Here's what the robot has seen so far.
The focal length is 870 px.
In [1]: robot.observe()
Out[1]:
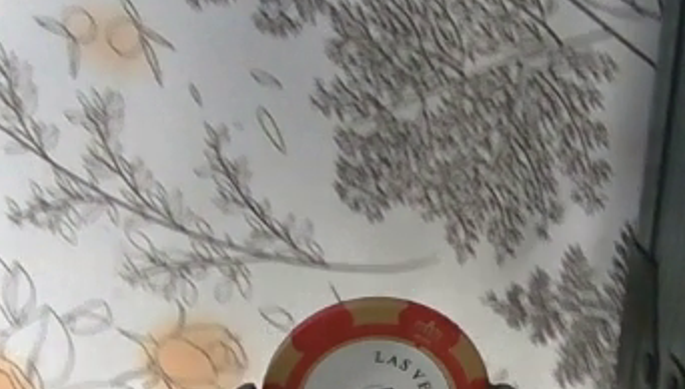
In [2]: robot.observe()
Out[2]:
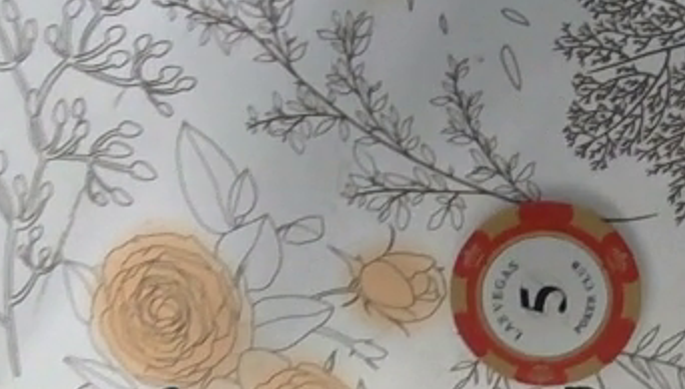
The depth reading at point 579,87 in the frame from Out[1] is 16.8 cm.
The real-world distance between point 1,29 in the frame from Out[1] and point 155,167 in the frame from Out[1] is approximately 3.9 cm.
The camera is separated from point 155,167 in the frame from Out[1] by 17.8 cm.
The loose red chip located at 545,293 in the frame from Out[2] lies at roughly 18.0 cm from the camera.
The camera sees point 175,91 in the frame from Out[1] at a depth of 17.5 cm.
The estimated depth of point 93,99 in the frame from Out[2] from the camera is 20.3 cm.
